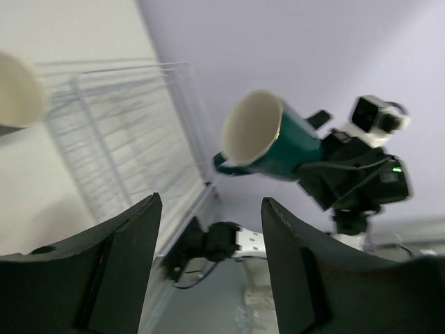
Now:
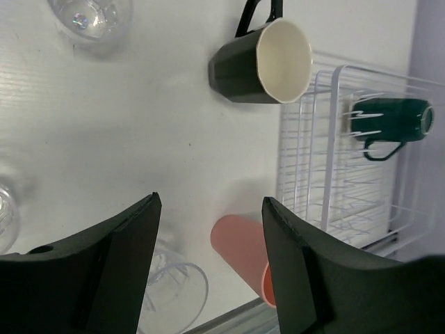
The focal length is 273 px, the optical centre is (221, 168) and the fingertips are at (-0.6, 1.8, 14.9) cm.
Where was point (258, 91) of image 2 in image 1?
out of view
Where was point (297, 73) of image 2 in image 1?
[25, 93]
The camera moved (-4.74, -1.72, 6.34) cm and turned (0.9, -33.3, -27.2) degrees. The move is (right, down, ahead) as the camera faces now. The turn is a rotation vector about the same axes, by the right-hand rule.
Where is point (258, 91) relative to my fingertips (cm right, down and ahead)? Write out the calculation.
Match in image 1: out of view, so can't triangulate
Estimated depth ≈ 27.8 cm
Right of the camera = (x - centre x) * depth / focal length = (258 - 221) * 27.8 / 273 = 3.8 cm
Down from the camera = (y - centre y) * depth / focal length = (91 - 168) * 27.8 / 273 = -7.8 cm
Offset = (right, down, depth) - fingertips = (3.8, -7.8, 27.8) - (-0.6, 1.8, 14.9) = (4.4, -9.6, 12.9) cm
Would the fingertips close on that exact spot? no
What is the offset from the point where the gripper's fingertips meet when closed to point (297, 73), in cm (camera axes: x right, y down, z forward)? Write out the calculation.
Match in image 1: (25, 93)
Lens distortion: small
Without the rotation = (25, 93) rotated by (-0.9, 33.3, 27.2) degrees = (248, 75)
Shift in x = 248 - 297 = -49 px
Pixels from centre = 248 - 221 = 27 px
Depth = (focal length * move right - pixels from centre * move ahead) / shift = (273 * (-4.74) - 27 * 6.34) / (-49) = (-1294.02 - 171.18) / (-49) = -1465.2 / (-49) = 29.9 cm
Right of the camera = (x - centre x) * depth / focal length = (297 - 221) * 29.9 / 273 = 8.3 cm
Down from the camera = (y - centre y) * depth / focal length = (73 - 168) * 29.9 / 273 = -10.4 cm
Offset = (right, down, depth) - fingertips = (8.3, -10.4, 29.9) - (-0.6, 1.8, 14.9) = (8.9, -12.2, 15.0) cm
Would the fingertips close on that exact spot? no
